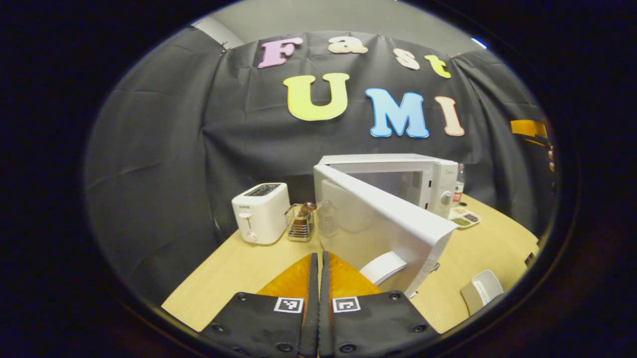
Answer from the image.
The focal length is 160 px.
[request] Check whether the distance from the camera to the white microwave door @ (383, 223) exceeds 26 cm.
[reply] no
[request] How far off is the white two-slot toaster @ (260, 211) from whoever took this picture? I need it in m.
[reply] 0.434 m
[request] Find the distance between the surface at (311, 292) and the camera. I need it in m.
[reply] 0.078 m
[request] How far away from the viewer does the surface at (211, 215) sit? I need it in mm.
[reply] 738 mm
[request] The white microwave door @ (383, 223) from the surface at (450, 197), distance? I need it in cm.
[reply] 43.1 cm
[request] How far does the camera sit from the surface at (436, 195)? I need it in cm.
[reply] 38.9 cm
